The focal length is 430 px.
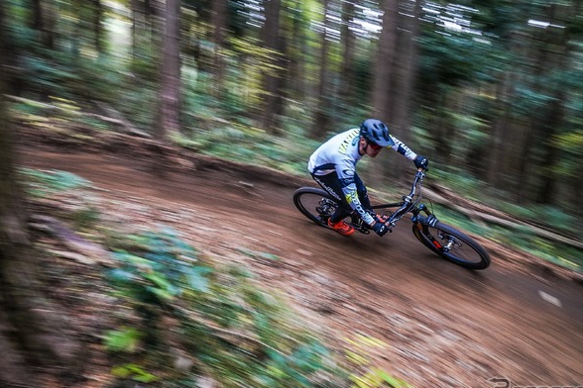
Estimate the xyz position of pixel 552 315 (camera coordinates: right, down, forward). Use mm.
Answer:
(4153, 1930, 6795)

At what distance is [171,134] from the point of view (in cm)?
1094

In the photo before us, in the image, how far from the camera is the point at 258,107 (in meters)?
16.5

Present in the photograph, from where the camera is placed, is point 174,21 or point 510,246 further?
point 174,21

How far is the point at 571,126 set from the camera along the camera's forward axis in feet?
44.3

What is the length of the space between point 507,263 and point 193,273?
6.65 m

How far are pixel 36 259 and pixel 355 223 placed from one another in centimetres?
554

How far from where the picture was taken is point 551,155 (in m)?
15.5

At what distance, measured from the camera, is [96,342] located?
2940 mm

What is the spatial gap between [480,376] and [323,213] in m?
3.82

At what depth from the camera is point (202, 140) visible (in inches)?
453

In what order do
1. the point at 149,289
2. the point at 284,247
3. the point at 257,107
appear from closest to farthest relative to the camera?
the point at 149,289
the point at 284,247
the point at 257,107

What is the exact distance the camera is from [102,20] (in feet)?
54.1

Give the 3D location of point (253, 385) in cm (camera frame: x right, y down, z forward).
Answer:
(-28, 140, 314)

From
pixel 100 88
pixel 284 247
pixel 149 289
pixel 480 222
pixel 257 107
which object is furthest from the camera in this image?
pixel 257 107

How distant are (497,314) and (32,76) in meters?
13.5

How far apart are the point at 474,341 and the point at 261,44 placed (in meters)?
14.0

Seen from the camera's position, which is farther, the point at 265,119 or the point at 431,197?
the point at 265,119

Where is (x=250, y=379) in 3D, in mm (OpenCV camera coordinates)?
(-303, 1371, 3183)

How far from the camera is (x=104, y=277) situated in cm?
350

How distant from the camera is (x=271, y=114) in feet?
53.5

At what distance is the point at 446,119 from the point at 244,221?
1490cm

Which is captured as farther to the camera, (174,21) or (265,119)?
(265,119)
